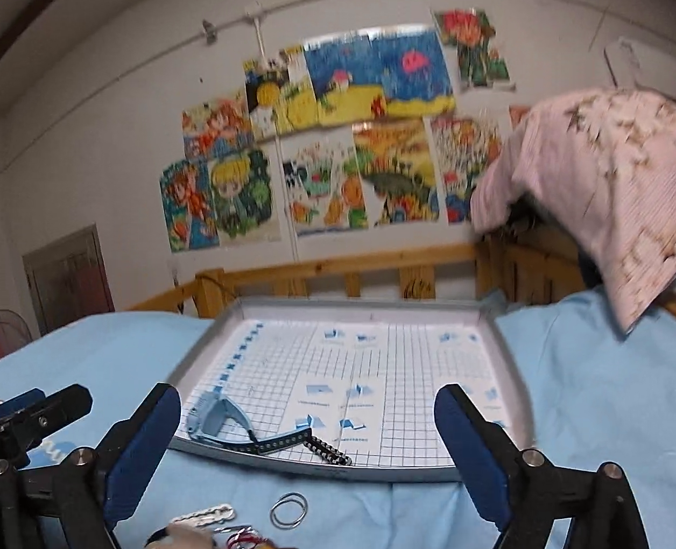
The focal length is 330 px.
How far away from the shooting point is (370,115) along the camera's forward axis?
1.067m

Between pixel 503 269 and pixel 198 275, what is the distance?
43.42 inches

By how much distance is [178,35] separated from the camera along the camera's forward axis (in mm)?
1081

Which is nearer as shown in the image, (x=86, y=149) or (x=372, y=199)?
(x=372, y=199)

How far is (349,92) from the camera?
105.9 cm

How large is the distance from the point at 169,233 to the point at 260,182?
46.7cm

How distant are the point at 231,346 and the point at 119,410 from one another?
168 mm

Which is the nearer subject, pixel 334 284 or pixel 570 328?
pixel 570 328

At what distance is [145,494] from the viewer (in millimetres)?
204

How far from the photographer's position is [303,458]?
0.799ft

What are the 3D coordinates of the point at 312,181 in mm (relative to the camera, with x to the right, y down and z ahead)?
(-84, -332, 1143)

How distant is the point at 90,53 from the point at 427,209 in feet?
6.414

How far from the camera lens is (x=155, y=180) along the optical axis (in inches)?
48.37

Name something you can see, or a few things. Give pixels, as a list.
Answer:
- small wire ring (289,509)
- braided black-and-white band (329,450)

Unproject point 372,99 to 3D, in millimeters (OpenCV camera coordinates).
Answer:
(133, -618, 1055)

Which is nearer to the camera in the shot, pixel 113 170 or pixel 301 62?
pixel 301 62

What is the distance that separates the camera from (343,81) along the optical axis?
105.3cm

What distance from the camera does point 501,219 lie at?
810 millimetres
